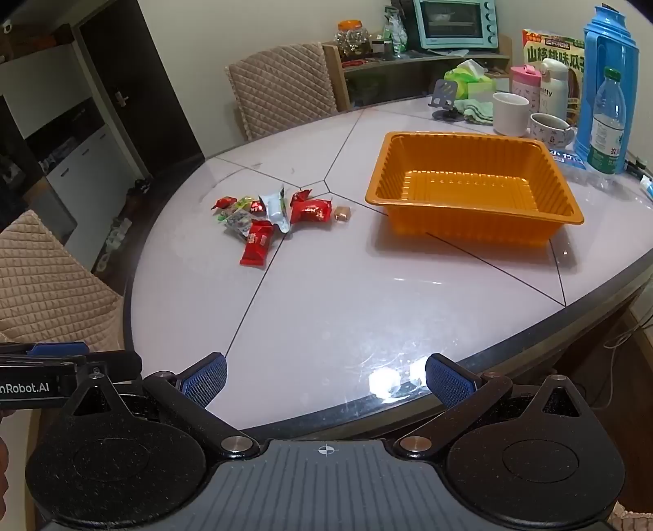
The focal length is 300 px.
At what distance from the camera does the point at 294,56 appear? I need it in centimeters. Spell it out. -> One hundred seven centimetres.
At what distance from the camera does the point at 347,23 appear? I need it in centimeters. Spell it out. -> One hundred four centimetres.
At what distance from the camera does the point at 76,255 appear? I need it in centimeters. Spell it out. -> One hundred seventy-two centimetres.
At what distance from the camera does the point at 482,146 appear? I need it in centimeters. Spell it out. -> Forty-two centimetres.
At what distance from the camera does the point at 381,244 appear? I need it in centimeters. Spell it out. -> Forty centimetres.
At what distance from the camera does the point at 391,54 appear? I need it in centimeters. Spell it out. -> One hundred two centimetres.
